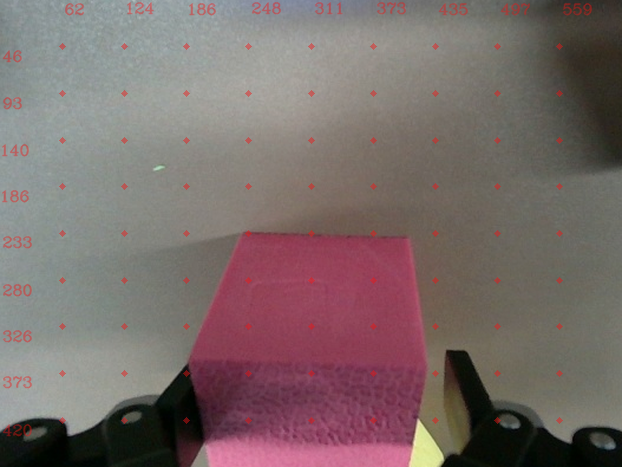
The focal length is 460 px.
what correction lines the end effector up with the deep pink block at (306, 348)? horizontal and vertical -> left 0.4 cm, then up 2.9 cm
